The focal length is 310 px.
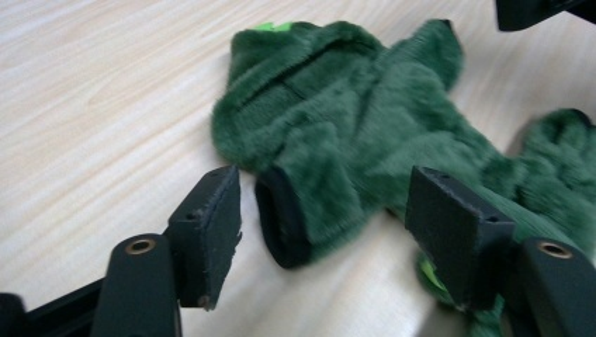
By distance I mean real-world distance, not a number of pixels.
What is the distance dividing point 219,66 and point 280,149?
4.09 inches

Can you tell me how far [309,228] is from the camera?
147mm

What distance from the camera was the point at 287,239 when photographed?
0.15 meters

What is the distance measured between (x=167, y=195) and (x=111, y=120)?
0.234 feet

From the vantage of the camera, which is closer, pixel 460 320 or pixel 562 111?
pixel 460 320

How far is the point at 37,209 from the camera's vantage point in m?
0.17

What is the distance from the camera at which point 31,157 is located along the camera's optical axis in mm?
181

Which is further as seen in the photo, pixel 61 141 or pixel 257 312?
pixel 61 141

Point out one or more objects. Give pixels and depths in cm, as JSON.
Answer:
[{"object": "black-lined sleeve cuff", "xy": [279, 216], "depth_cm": 14.6}]

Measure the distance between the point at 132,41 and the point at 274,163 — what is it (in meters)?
0.18

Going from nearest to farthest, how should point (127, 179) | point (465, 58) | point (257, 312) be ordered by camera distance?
1. point (257, 312)
2. point (127, 179)
3. point (465, 58)

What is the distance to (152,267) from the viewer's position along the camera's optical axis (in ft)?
0.20

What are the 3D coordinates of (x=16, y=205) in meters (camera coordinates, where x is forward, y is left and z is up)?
(0.166, 0.154, -0.020)

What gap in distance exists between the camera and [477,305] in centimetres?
6.7

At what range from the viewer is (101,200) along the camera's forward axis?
0.563 ft

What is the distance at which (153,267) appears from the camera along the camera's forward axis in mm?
61

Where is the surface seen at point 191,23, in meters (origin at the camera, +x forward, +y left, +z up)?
(0.258, 0.090, 0.124)

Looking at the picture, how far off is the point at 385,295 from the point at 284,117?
11.3cm
